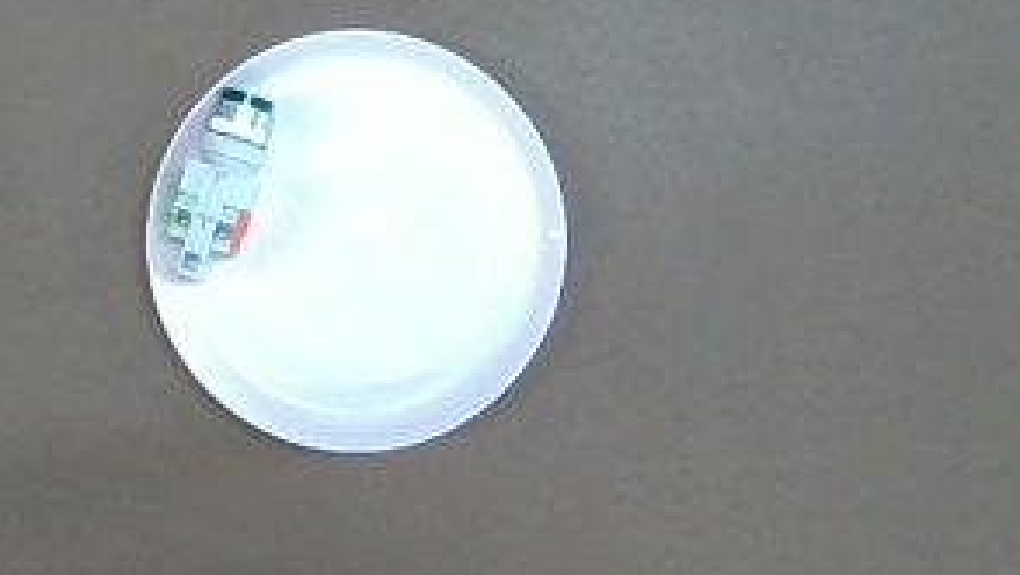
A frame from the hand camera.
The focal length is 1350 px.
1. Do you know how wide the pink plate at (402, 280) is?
0.185 m
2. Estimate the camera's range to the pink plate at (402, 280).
0.608 m
